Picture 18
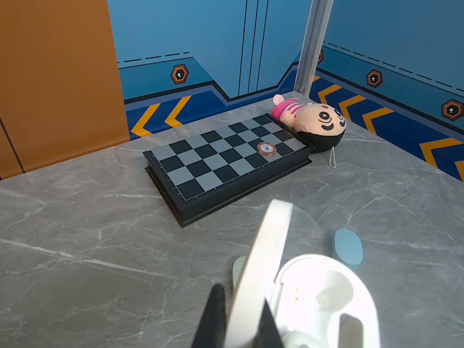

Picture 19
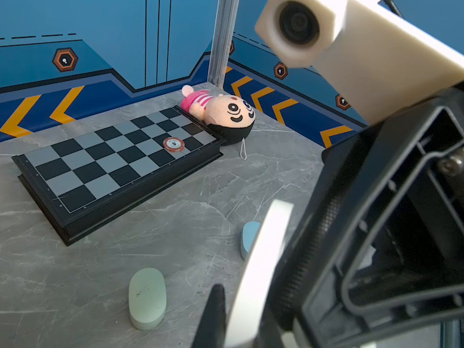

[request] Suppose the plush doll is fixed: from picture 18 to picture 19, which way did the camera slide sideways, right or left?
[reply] Right
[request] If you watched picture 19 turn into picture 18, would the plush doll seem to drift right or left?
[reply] Right
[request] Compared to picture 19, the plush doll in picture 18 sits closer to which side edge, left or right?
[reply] Right
